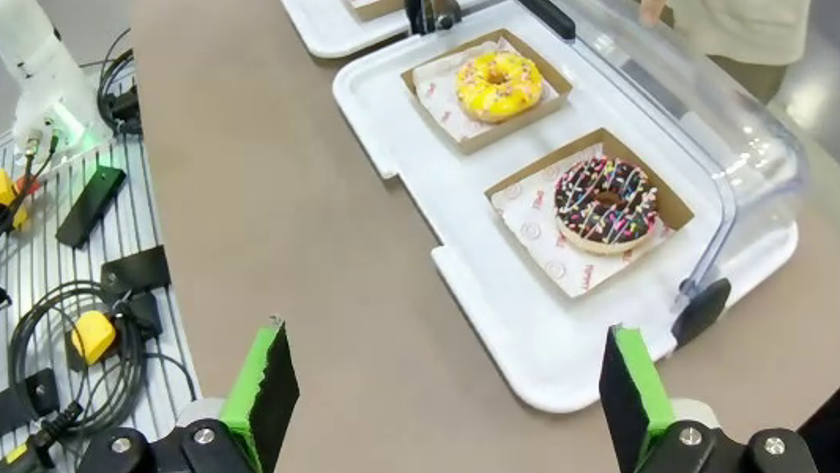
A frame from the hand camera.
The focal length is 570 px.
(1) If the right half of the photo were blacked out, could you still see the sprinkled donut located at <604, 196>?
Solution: No.
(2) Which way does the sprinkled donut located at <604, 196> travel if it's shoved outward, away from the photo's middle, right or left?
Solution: Right.
